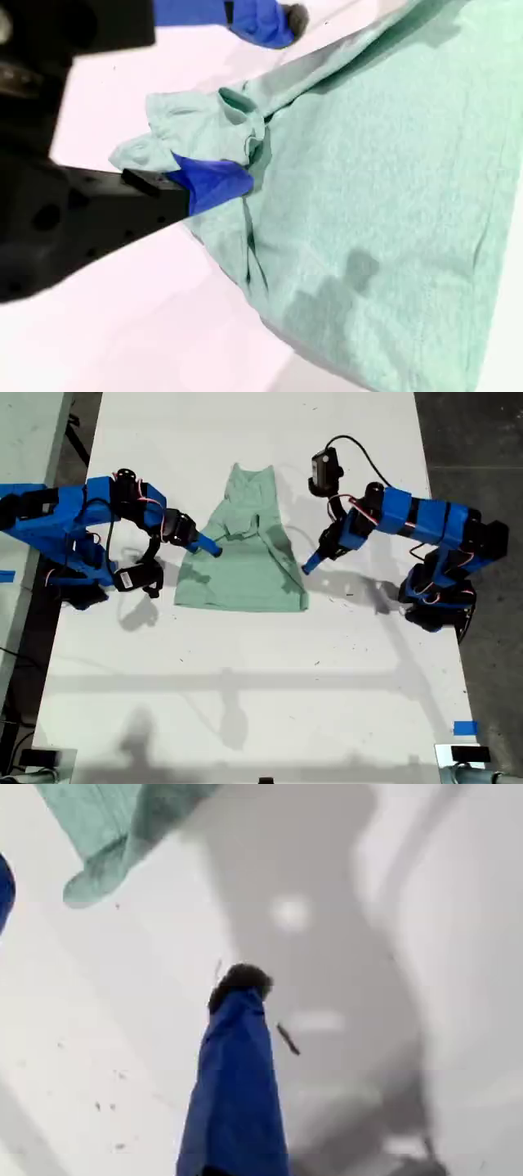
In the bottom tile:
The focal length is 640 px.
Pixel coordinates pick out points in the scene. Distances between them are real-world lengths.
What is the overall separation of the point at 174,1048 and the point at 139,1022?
2.0cm

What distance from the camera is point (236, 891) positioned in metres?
0.240

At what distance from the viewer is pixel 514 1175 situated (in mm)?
266

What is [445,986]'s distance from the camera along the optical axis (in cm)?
23.6

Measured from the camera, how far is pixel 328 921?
0.236 m

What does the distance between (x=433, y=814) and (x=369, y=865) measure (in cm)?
2.5

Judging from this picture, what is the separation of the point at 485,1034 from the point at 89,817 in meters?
0.166

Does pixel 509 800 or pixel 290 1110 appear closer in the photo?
pixel 509 800

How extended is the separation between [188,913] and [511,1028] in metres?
0.125

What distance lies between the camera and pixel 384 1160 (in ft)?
0.919

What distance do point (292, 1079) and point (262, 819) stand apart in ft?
0.357

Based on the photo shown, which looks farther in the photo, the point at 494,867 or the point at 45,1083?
the point at 45,1083

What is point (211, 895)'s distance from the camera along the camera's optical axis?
9.57 inches

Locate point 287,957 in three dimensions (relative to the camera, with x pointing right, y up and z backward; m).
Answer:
(0.010, 0.008, -0.247)

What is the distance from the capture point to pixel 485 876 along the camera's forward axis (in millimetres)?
216

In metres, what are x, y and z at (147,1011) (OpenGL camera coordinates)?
(-0.050, -0.014, -0.278)

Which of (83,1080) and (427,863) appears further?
(83,1080)

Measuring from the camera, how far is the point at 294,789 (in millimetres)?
218

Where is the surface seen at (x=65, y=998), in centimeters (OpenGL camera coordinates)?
(-8.9, -0.8, -28.7)

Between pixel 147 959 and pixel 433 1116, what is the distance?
13.3cm

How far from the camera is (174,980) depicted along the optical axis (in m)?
0.266
